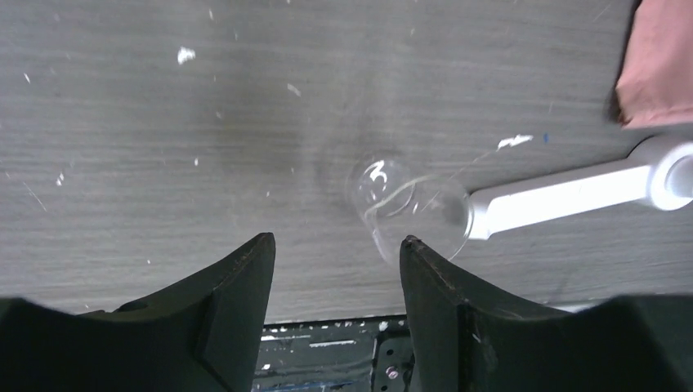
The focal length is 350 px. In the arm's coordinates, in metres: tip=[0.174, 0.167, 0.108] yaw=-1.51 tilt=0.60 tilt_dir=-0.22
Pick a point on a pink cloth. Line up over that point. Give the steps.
Pink cloth: at (655, 81)
Going straight down, the gripper lands at: (309, 183)
Gap right in the picture ≈ 0.259 m
Gap up in the picture ≈ 0.069 m
Picture right, in the arm's axes = (cos(yaw), sin(yaw)) = (cos(-1.51), sin(-1.51)) = (0.061, -0.998)
Picture up, in the arm's axes = (-sin(yaw), cos(yaw)) = (0.998, 0.061)
Move = gap right × picture right + gap up × picture up = 0.259 × (0.061, -0.998) + 0.069 × (0.998, 0.061) = (0.085, -0.254) m
Goal = tip + move = (0.174, 0.167) + (0.085, -0.254) = (0.259, -0.087) m
Distance to move = √(0.085² + (-0.254)²) = 0.268 m
Lined up before the move (within 0.02 m)? 0.268 ≥ 0.02, so no
